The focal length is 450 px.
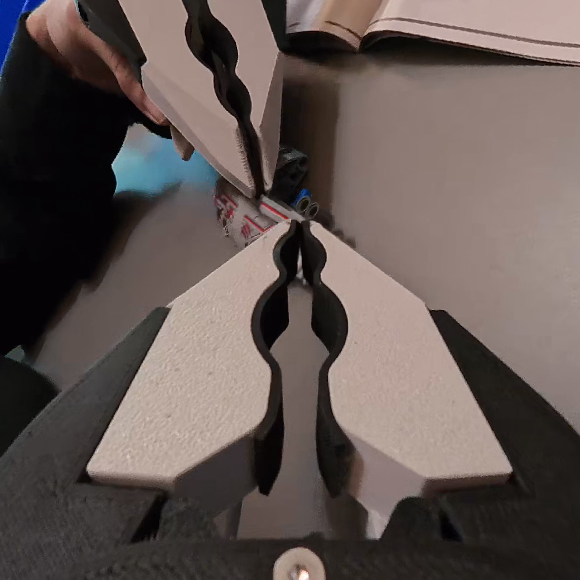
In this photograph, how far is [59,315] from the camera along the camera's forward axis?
1.197 ft

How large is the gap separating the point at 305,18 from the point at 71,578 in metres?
0.250

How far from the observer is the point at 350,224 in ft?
0.602

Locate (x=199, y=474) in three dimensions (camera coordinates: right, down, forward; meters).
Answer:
(-0.013, 0.026, 0.067)

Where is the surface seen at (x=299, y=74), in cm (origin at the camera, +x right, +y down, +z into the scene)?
(0.6, -12.0, 24.1)

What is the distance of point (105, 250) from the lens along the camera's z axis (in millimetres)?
344

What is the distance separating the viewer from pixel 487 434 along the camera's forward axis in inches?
2.78

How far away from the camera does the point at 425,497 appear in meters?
0.064

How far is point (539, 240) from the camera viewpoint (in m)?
0.131

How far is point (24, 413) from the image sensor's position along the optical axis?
0.288 meters

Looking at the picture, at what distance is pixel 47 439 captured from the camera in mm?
71

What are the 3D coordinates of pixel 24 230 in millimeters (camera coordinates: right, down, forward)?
(-184, -43, 314)

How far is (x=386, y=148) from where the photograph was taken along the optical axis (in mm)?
182
